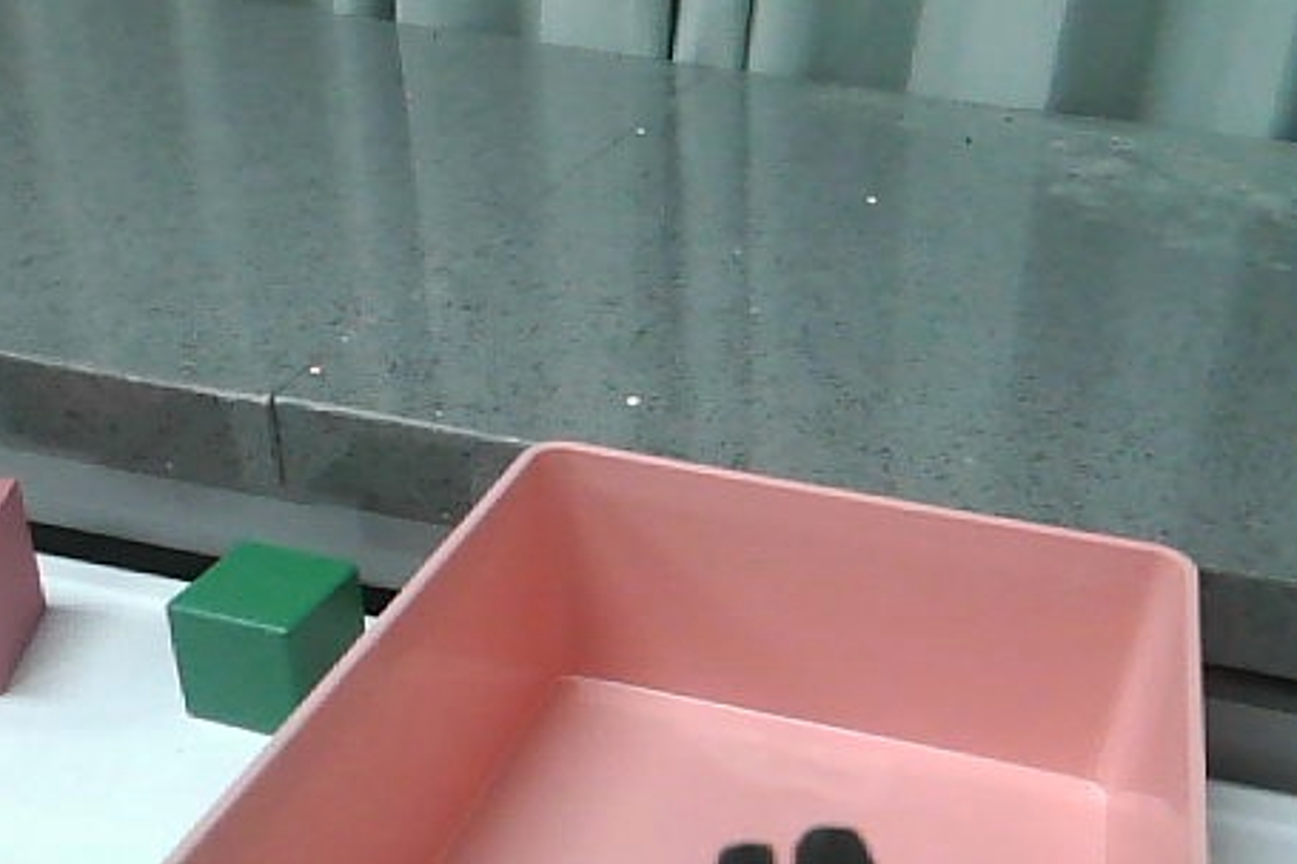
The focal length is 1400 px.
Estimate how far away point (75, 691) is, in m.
0.531
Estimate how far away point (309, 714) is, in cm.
37.1
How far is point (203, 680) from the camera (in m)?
0.513
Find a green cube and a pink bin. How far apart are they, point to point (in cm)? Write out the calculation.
Green cube: at (272, 614), depth ≈ 50.0 cm
Pink bin: at (654, 662), depth ≈ 54.4 cm
Difference across the image ≈ 13.3 cm
Depth difference = 54.4 - 50.0 = 4.4 cm
Distance = sqrt(difference across the image^2 + depth difference^2) = sqrt(13.3^2 + 4.4^2) = 14.0 cm
